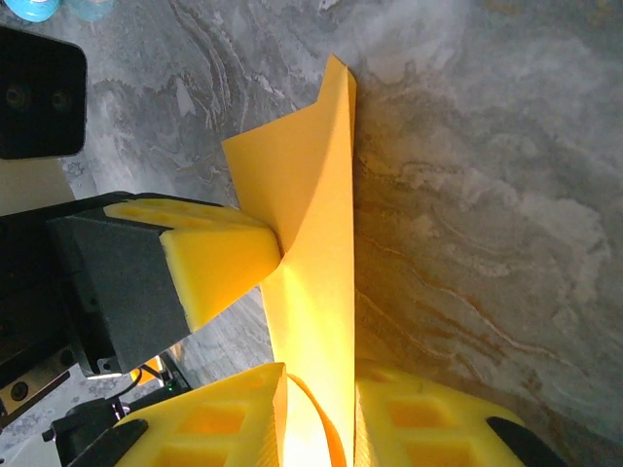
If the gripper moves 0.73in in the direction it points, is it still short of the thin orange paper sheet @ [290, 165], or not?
Yes.
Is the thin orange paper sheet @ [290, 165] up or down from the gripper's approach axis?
Up.
